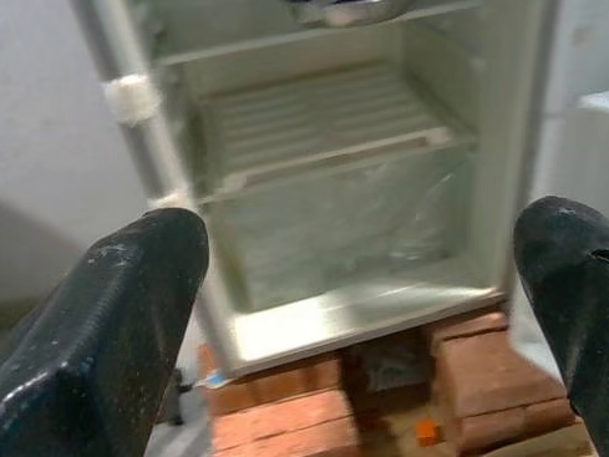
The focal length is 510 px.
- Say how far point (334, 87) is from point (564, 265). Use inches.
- approx 28.1 inches
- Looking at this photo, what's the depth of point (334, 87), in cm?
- I'd estimate 76.0 centimetres.
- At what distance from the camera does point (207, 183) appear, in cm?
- About 60.5 centimetres from the camera.
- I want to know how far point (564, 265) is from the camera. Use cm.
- It's about 8.0 centimetres away.
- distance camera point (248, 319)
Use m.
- 0.736 metres, roughly.
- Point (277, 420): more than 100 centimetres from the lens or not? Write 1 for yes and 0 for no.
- 0
